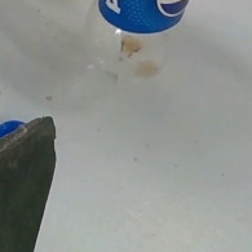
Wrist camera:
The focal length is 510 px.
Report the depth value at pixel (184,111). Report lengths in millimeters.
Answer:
Around 431 mm.
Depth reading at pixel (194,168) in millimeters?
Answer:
It's 411 mm away.
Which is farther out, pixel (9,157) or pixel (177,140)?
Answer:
pixel (177,140)
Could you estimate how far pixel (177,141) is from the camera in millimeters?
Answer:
I'd estimate 419 mm.
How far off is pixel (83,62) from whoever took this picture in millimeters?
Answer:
It's roughly 434 mm from the lens.
